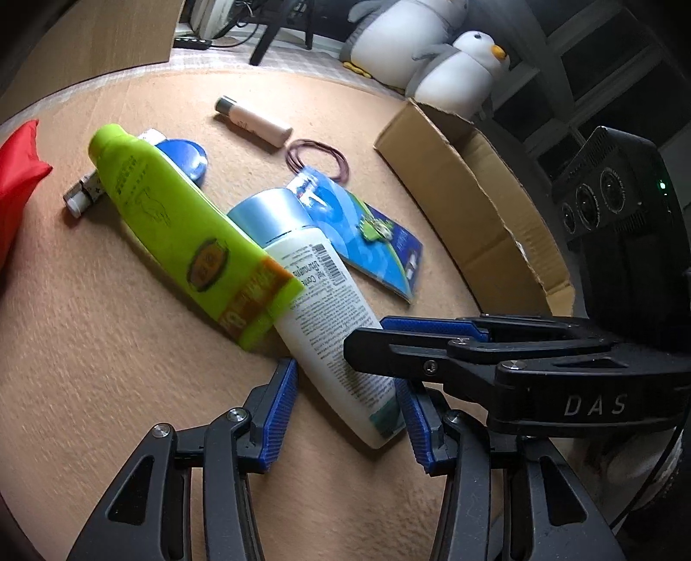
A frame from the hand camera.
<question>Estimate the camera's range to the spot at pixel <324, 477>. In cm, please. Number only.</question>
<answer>12.3</answer>
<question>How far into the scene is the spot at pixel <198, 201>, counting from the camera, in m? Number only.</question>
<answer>0.109</answer>
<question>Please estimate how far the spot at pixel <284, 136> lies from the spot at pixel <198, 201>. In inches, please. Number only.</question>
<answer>4.6</answer>
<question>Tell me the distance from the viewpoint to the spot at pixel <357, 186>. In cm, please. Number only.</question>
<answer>22.2</answer>
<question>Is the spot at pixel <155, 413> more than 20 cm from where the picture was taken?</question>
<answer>no</answer>
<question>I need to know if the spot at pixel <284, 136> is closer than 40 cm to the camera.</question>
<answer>yes</answer>
